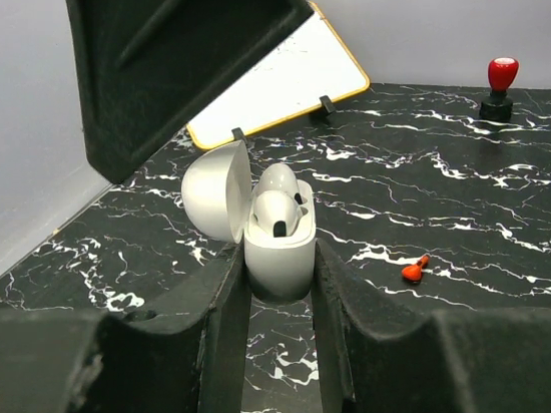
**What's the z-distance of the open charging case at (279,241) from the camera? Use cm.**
10.5 cm

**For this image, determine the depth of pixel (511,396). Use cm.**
3.0 cm

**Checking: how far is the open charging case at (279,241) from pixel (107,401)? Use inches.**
2.6 in

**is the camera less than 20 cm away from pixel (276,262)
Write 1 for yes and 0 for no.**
1

